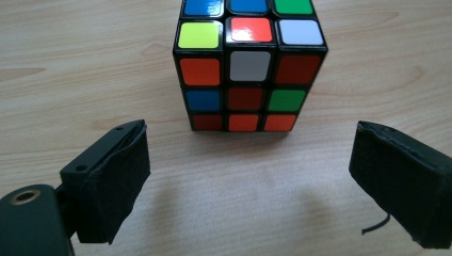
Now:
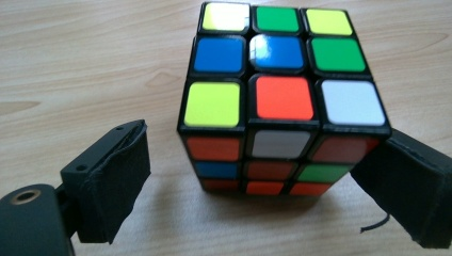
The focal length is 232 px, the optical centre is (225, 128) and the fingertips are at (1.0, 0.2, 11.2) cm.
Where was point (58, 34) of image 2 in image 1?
[57, 13]
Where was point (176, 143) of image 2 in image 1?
[169, 97]
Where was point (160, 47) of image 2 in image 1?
[152, 23]
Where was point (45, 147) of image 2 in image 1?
[53, 103]
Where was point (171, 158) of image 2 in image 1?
[165, 108]
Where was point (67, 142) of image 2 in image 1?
[73, 99]
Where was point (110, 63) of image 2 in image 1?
[107, 37]
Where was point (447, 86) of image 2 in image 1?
[394, 52]
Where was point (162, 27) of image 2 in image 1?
[153, 7]
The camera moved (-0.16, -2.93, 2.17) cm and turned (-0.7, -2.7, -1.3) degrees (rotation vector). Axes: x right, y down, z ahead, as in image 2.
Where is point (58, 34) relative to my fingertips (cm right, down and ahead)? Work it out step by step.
Same point in image 1: (57, 13)
Lens distortion: small
With the camera's turn undone = (57, 13) rotated by (0.7, 2.7, 1.3) degrees = (75, 10)
Disparity in y = 10 − 34 = -24 px
Pixels from centre = 10 − 128 = -118 px
Depth = (focal length × move down − pixels from centre × move ahead) / disparity = (232 × (-2.93) − (-118) × 2.17) / (-24) = (-679.76 − (-256.06)) / (-24) = -423.7 / (-24) = 17.7 cm
Right of the camera ≈ -12.9 cm
Down from the camera ≈ -7.2 cm
From the fingertips = (right, down, depth) − fingertips = (-12.9, -7.2, 17.7) − (1.0, 0.2, 11.2) = (-13.9, -7.4, 6.5) cm
Would closing now pinch that exact spot? no
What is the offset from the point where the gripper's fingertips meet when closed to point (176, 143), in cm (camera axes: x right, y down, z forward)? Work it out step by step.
Same point in image 1: (169, 97)
Lens distortion: small
With the camera's turn undone = (169, 97) rotated by (0.7, 2.7, 1.3) degrees = (181, 93)
Disparity in y = 93 − 143 = -50 px
Pixels from centre = 93 − 128 = -35 px
Depth = (focal length × move down − pixels from centre × move ahead) / disparity = (232 × (-2.93) − (-35) × 2.17) / (-50) = (-679.76 − (-75.95)) / (-50) = -603.81 / (-50) = 12.1 cm
Right of the camera = (x − centre x) × depth / focal length = (176 − 225) × 12.1 / 232 = -2.6 cm
Down from the camera = (y − centre y) × depth / focal length = (143 − 128) × 12.1 / 232 = 0.8 cm
From the fingertips = (right, down, depth) − fingertips = (-2.6, 0.8, 12.1) − (1.0, 0.2, 11.2) = (-3.6, 0.6, 0.9) cm
Would closing now pinch that exact spot? maybe
